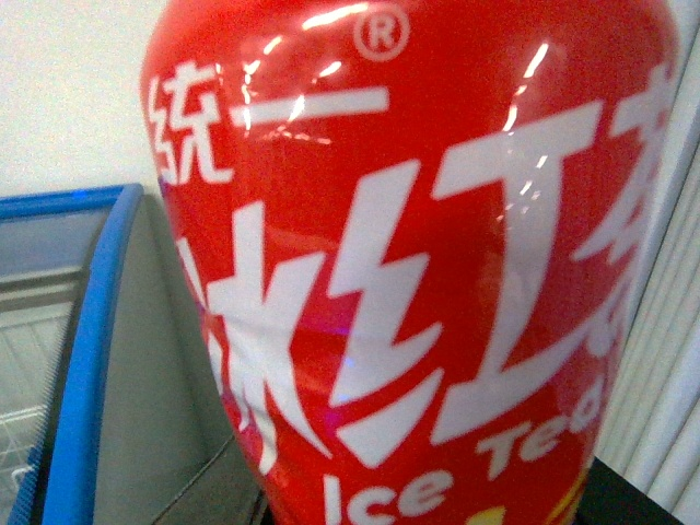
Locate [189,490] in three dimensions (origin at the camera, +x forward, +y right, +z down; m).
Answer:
(0.060, -0.022, 0.031)

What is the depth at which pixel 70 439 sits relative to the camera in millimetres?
326

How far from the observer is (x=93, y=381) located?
1.214 feet

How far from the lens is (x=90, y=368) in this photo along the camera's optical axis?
0.383m

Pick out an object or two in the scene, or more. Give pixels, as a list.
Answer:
- drink (416, 252)

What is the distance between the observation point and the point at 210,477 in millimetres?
65

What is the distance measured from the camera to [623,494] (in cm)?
6.2

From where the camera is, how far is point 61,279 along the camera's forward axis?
0.507 m

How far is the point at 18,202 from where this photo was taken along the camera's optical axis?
27.24 inches

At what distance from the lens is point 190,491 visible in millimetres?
60

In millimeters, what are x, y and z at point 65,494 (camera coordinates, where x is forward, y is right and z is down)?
(295, -195, 155)
